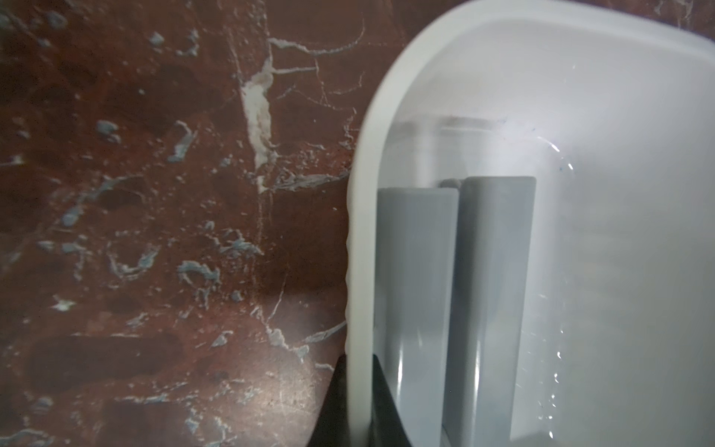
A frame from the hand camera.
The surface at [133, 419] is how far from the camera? about 0.11 meters
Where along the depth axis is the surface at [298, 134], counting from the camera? about 0.12 meters
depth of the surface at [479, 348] about 0.11 meters
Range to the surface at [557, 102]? about 0.12 meters
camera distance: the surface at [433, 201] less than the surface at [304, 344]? yes
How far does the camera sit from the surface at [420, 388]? about 0.10 meters
